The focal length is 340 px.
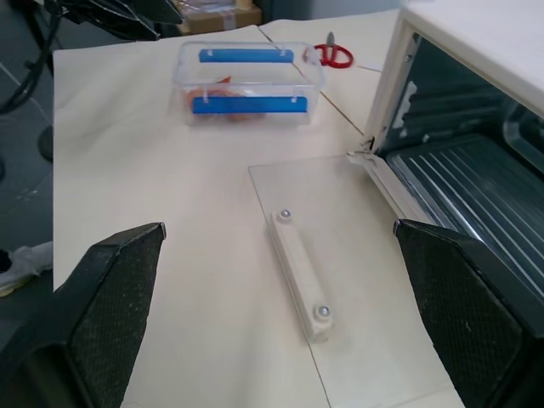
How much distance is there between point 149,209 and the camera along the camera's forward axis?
367mm

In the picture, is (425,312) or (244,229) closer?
(425,312)

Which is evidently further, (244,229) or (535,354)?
(244,229)

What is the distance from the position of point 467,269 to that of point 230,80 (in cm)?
50.9

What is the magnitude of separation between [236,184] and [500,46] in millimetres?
269

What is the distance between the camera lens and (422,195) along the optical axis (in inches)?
13.16

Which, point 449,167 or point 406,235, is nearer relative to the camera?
point 406,235

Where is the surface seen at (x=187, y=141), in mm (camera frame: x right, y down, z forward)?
(-105, -80, 447)

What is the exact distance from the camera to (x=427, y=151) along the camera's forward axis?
37.6 centimetres

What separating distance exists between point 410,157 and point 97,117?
1.362 ft

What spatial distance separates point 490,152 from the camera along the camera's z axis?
384mm

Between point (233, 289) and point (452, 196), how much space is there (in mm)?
235

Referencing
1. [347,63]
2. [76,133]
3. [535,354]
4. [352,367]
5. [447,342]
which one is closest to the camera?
[535,354]

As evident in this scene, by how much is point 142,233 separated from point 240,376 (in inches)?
8.25

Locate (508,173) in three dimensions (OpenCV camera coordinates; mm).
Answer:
(264, -30, 363)

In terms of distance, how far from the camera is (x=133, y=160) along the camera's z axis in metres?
0.421

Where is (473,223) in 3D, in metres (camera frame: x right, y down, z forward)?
(0.195, 0.021, 0.314)

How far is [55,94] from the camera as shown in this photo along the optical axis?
0.496 m

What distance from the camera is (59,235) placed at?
1.095 feet

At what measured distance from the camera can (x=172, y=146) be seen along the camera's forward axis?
0.440m

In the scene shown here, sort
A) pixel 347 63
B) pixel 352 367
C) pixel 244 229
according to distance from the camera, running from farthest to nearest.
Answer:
pixel 347 63 > pixel 244 229 > pixel 352 367

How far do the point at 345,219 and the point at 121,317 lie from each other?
0.304 metres

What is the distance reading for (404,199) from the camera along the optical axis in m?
0.331
